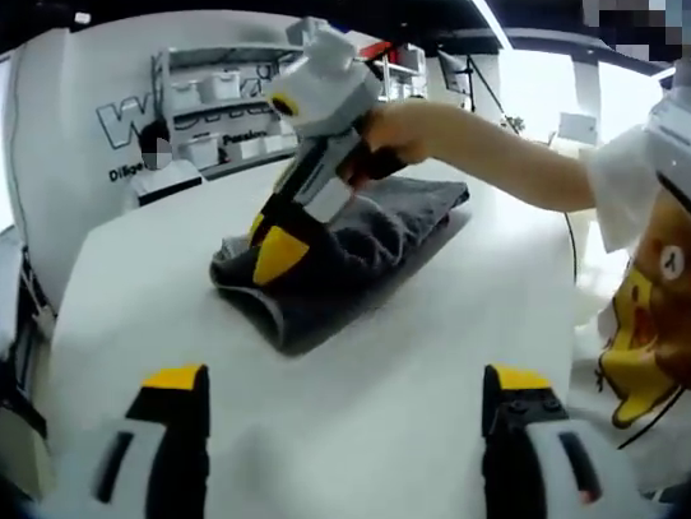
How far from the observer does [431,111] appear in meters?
0.21

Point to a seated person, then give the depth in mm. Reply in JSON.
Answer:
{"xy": [161, 172], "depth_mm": 1342}

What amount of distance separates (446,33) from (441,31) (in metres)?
0.15

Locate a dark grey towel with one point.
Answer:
(346,253)

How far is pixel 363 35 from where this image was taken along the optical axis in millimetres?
3282

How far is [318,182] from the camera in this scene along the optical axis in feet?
0.64

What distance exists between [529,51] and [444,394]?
242.99 inches

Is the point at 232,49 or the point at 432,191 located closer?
the point at 432,191

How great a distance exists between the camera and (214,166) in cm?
200.5

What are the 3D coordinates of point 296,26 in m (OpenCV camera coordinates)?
(-0.625, -2.690, 2.199)

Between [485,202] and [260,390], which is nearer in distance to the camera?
[260,390]

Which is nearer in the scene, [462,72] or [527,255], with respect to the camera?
[527,255]

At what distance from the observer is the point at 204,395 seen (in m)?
0.09

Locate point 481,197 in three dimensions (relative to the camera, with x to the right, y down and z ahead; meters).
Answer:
(0.267, -0.121, 0.470)

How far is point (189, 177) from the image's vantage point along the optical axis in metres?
1.42

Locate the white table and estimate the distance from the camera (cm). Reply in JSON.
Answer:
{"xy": [390, 412], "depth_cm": 13.7}

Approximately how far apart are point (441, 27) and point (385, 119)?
5733 mm

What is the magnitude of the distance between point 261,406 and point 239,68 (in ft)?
10.68

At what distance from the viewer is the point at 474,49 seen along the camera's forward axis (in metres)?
3.80

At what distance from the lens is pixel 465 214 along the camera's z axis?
0.39 m
